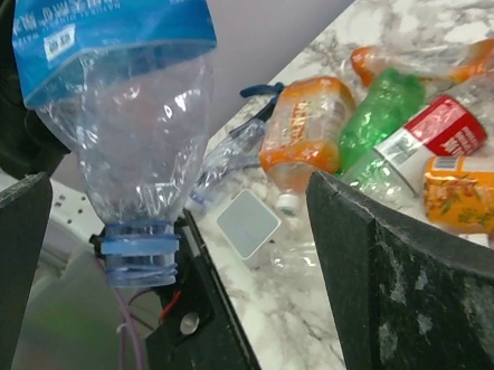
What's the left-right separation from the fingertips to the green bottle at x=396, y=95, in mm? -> right by 239 mm
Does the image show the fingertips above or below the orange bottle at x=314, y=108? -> below
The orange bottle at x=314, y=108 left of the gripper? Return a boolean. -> false
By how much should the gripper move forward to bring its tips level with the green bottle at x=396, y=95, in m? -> 0.266 m
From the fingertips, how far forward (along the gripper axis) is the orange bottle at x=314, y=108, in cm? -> 29.9 cm
